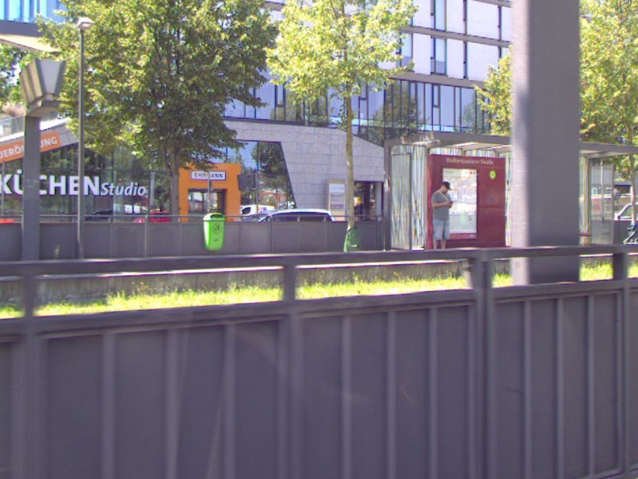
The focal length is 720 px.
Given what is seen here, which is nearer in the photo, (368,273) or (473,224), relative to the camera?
(368,273)

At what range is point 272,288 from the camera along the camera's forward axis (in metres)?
11.9

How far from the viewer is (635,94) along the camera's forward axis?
9.80 ft

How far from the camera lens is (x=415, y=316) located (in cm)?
896

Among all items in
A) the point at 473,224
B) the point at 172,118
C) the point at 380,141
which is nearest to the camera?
the point at 473,224

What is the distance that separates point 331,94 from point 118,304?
8.60 meters

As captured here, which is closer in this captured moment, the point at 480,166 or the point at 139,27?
the point at 480,166

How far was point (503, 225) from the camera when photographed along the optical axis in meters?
19.3

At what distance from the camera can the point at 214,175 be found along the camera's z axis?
34.4 metres

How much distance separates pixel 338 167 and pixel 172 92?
20.7 metres

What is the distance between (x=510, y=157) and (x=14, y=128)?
28931mm

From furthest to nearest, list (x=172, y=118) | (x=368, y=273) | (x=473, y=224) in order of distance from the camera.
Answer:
1. (x=172, y=118)
2. (x=473, y=224)
3. (x=368, y=273)

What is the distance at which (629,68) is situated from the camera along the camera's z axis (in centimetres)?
295

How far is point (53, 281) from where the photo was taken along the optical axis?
1072 centimetres

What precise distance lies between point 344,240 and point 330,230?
45cm

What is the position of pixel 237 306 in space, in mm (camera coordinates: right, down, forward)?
(-1116, 871, 9920)

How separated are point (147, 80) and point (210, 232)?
9.65m

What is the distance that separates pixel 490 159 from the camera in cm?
1889

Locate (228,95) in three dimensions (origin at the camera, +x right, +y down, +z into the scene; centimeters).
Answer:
(-338, -516, 2646)

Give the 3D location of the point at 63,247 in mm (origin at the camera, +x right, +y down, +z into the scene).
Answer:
(-4920, 148, 13777)

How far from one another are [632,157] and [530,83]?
33.4m

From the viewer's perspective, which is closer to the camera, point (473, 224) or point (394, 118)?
point (473, 224)

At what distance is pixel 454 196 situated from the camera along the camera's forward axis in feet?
57.2
